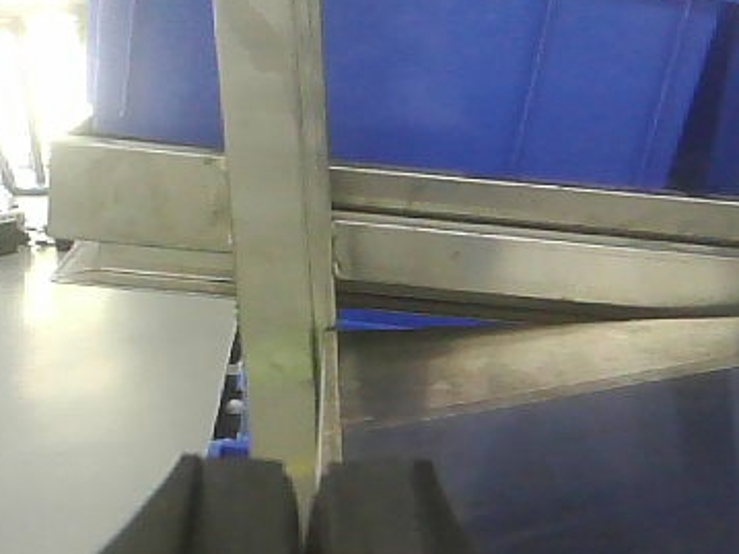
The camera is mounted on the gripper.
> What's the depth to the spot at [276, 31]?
59.7 centimetres
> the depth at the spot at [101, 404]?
261.5 centimetres
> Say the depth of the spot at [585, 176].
75.7 centimetres
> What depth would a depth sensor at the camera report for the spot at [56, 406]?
261.0 centimetres
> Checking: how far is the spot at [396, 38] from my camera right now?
72.5 centimetres
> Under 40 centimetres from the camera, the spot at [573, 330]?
No
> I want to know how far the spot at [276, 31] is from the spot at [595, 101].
25.8 centimetres
